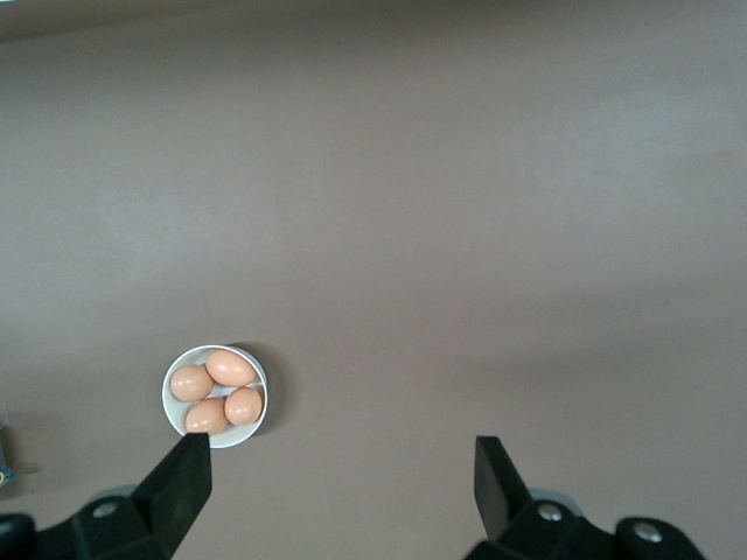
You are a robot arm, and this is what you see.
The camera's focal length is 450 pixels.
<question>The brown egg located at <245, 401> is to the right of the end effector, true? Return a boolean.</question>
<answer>false</answer>
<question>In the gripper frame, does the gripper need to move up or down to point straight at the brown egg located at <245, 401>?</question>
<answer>down</answer>
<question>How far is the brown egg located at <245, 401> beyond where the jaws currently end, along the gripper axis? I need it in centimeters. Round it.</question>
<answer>33 cm</answer>
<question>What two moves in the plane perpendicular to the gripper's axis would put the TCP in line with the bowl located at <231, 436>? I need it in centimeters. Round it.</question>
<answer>left 15 cm, then down 16 cm</answer>
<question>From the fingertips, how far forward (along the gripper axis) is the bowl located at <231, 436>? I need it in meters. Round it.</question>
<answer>0.34 m</answer>
